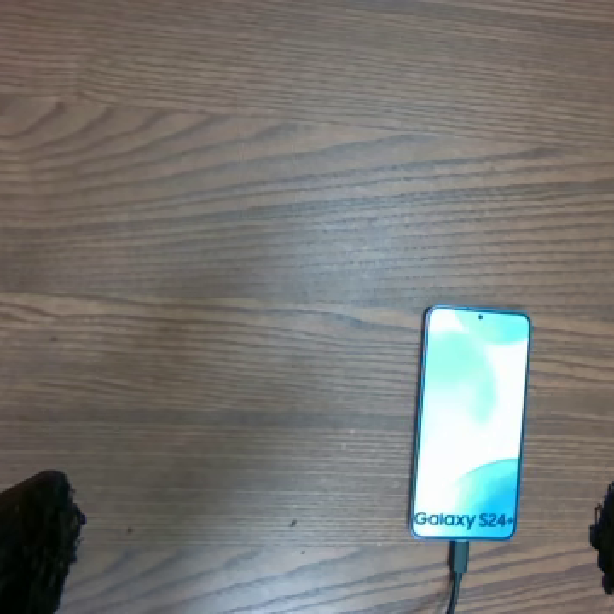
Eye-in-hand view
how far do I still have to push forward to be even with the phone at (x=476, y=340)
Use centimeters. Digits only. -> 25.9
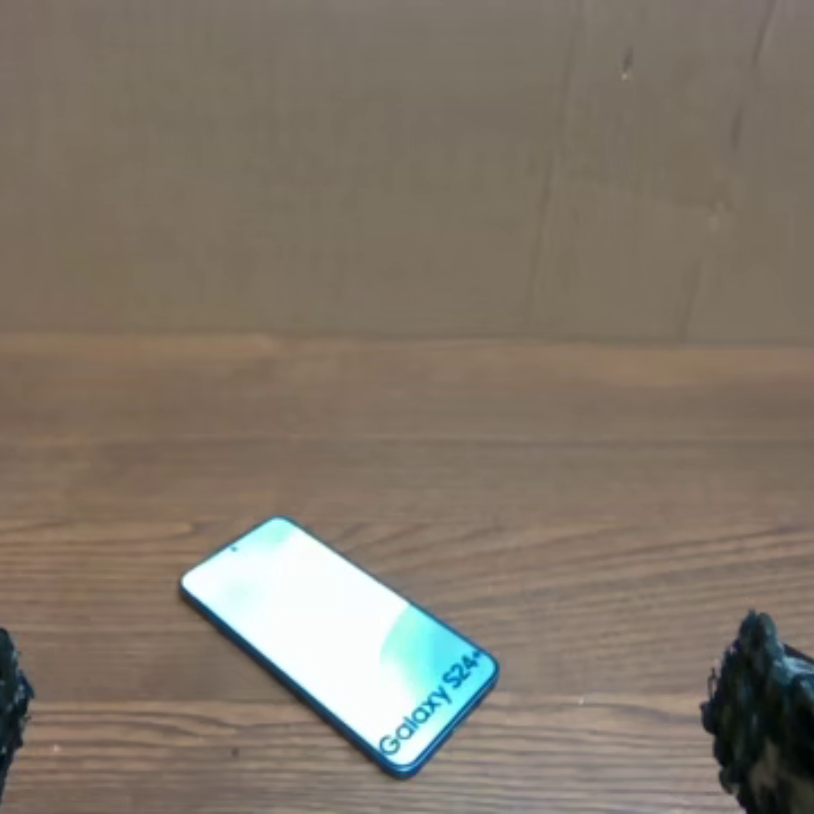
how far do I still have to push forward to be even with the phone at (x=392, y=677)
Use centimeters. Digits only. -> 17.6
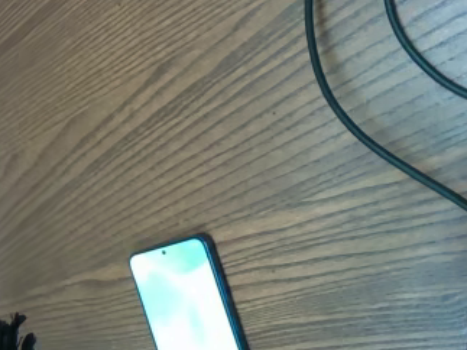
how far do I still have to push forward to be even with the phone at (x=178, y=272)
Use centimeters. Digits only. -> 19.5
